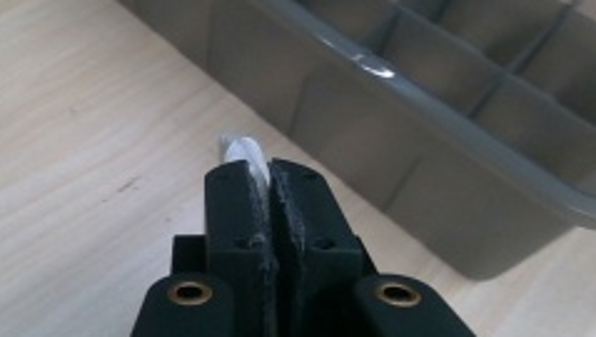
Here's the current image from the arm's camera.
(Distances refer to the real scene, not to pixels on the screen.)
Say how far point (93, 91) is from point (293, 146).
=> Around 10.6 centimetres.
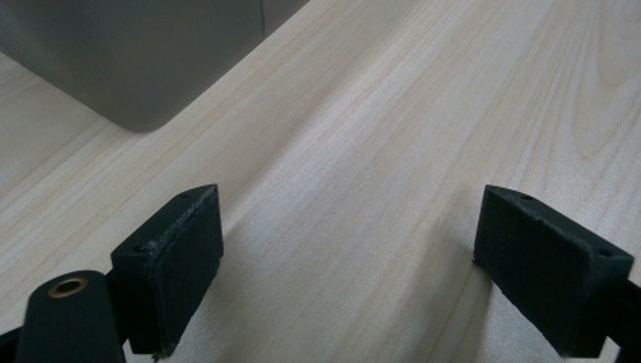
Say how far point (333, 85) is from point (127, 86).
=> Around 7.5 centimetres.
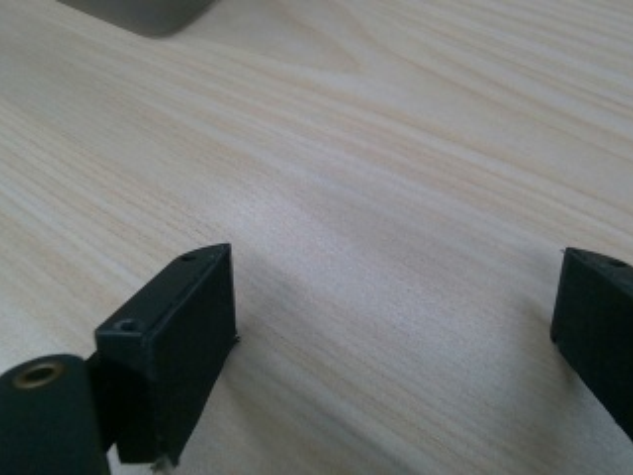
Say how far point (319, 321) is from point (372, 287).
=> Around 1.6 centimetres.
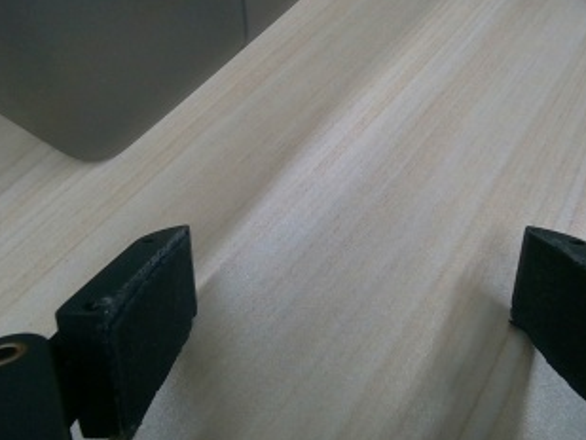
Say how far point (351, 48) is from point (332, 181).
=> Around 5.8 centimetres.
